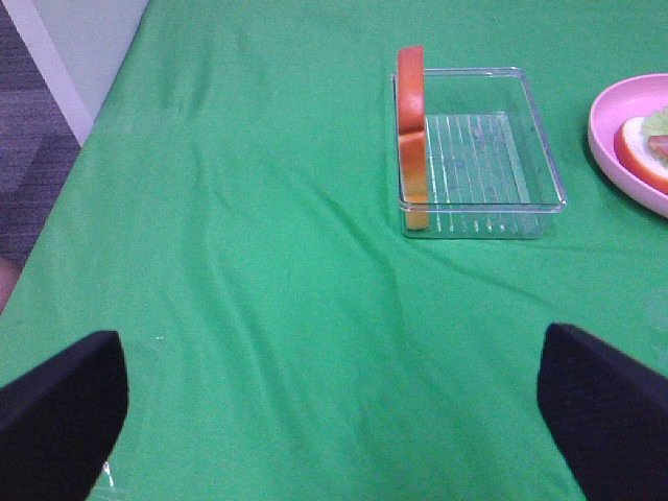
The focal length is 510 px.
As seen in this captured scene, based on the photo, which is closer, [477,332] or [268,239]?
[477,332]

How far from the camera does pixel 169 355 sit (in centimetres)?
39.3

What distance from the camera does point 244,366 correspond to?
0.384 metres

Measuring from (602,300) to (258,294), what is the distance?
275 mm

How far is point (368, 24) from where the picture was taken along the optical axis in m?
0.691

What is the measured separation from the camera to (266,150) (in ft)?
1.761

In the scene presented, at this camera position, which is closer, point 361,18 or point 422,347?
point 422,347

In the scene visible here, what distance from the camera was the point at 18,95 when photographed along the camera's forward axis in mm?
1975

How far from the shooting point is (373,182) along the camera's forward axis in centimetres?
50.2

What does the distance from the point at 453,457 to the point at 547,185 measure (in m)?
0.241

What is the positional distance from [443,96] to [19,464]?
0.539 metres

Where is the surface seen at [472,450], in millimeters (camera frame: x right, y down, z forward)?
(92, 147, 342)

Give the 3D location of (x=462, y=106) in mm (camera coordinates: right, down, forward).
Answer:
(142, -131, 562)

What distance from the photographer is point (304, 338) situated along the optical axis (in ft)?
1.304

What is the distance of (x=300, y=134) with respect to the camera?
55.2 cm

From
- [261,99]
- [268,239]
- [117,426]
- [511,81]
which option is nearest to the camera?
[117,426]

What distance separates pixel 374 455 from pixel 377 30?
532 mm
